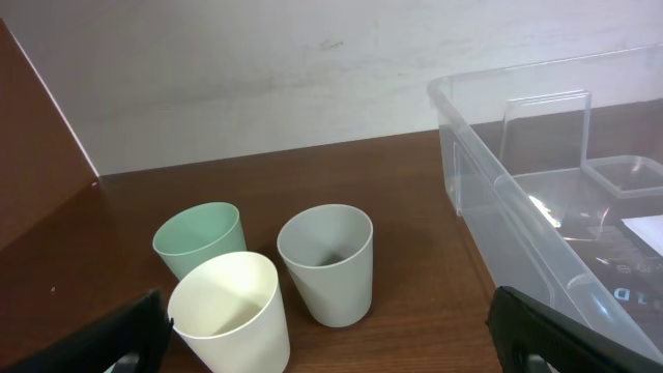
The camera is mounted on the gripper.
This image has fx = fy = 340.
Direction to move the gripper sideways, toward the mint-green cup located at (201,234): left.
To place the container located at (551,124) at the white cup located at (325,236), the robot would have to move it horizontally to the left in the image.
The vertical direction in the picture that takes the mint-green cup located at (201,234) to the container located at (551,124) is up.
